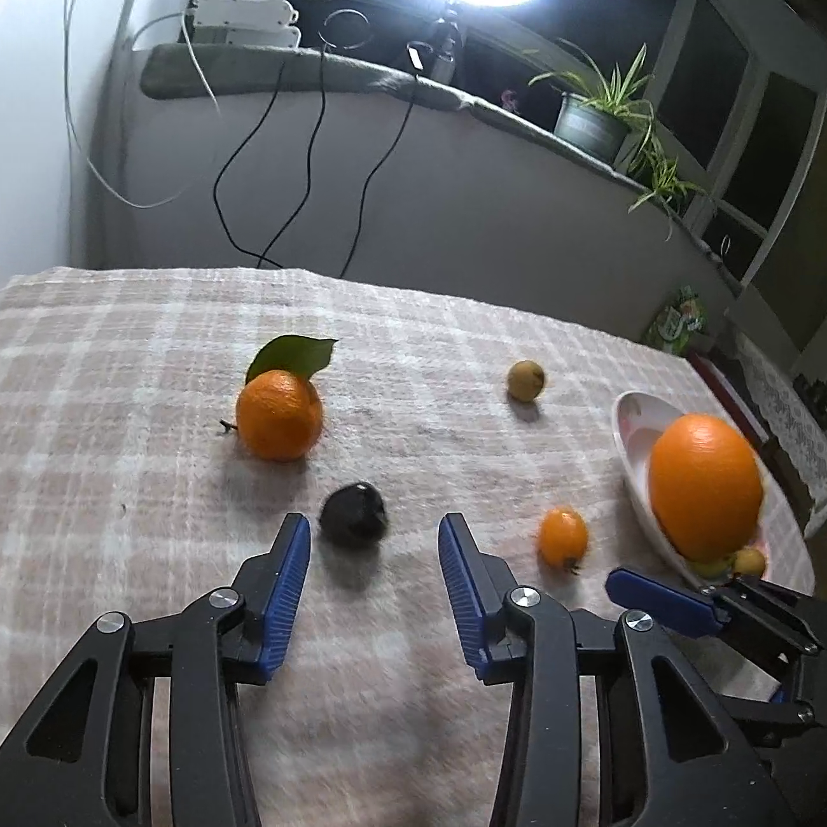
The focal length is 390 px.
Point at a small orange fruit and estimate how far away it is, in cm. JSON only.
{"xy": [278, 409], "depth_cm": 14.6}
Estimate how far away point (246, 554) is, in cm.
13.1
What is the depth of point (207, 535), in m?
0.131
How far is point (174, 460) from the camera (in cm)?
14.7
